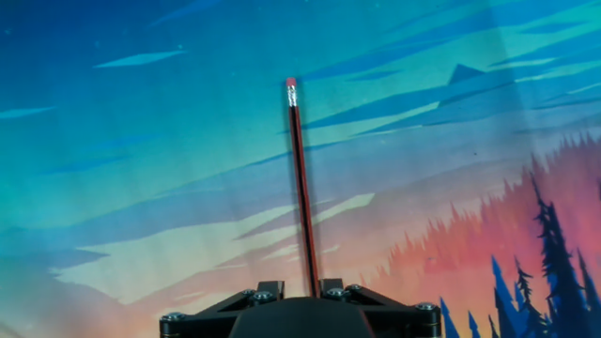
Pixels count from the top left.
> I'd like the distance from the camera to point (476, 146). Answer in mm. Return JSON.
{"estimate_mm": 305}
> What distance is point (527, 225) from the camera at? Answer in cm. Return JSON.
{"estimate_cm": 30.8}
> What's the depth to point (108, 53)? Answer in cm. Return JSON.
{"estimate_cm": 30.6}
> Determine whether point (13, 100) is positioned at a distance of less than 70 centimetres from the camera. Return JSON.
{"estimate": true}
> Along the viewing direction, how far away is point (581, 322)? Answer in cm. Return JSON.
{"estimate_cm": 31.2}
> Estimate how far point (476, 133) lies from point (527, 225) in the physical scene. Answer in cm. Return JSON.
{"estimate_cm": 7.6}
